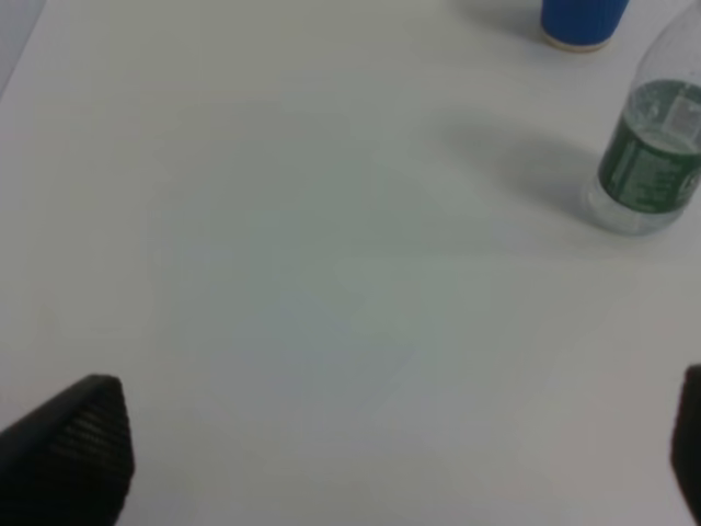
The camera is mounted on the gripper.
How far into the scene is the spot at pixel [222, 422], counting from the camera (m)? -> 0.334 meters
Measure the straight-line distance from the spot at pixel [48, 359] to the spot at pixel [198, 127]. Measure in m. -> 0.199 meters
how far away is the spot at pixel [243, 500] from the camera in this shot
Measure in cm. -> 30.9 centimeters
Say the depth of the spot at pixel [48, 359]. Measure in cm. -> 35.7 centimeters
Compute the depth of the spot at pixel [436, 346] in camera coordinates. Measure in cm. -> 36.1 centimeters
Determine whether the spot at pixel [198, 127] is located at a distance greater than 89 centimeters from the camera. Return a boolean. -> False
